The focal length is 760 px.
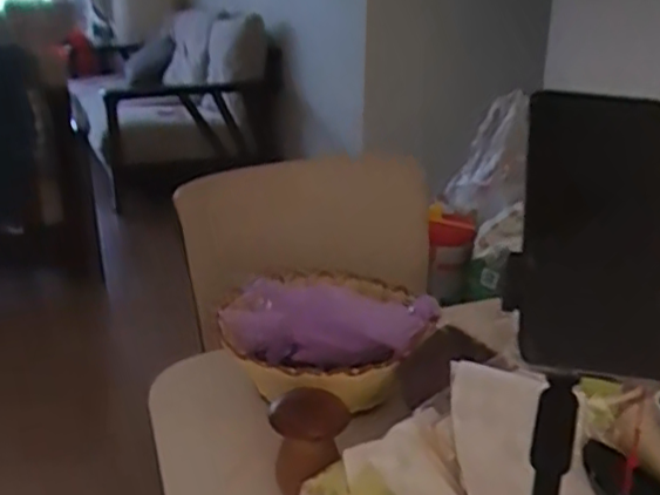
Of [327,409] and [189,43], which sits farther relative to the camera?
[189,43]

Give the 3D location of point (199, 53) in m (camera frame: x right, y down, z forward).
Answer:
(-0.373, -0.557, 2.160)

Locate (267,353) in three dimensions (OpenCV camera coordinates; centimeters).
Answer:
(-5.7, 9.8, 69.7)

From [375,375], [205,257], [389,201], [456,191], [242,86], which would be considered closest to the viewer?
[375,375]

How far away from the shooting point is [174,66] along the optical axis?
2202mm

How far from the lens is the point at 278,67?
2.350 metres

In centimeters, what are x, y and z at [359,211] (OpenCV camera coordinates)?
(4.7, -5.8, 123.9)

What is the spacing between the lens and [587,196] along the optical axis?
408 millimetres

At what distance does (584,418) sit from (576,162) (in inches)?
11.39

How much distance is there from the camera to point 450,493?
51.9cm

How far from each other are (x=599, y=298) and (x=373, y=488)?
0.735 feet

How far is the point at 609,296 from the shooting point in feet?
1.252

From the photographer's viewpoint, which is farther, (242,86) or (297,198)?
(242,86)

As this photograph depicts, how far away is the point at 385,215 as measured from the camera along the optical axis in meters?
1.264

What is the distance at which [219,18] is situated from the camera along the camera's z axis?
2113 millimetres

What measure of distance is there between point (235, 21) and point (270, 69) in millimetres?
226

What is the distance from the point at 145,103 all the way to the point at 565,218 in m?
2.539

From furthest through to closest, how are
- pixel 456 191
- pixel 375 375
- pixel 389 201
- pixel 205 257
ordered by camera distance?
1. pixel 456 191
2. pixel 389 201
3. pixel 205 257
4. pixel 375 375

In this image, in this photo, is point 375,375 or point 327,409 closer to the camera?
point 327,409

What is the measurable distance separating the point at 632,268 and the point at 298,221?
81.9 centimetres

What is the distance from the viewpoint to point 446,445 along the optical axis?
21.81 inches

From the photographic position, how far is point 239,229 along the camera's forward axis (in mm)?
1121

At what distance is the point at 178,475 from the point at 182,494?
17 mm
